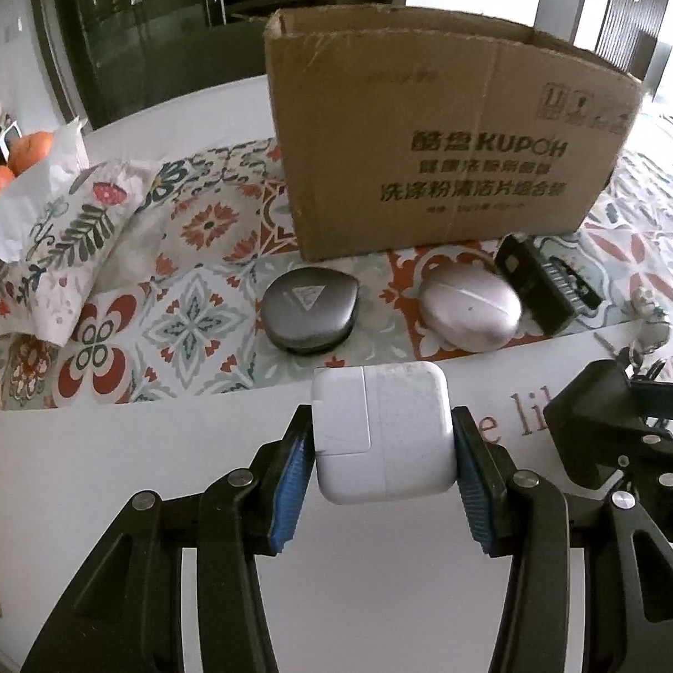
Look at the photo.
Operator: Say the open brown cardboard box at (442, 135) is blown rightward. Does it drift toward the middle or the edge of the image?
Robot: the edge
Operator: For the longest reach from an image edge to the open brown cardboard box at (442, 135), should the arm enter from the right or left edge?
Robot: left
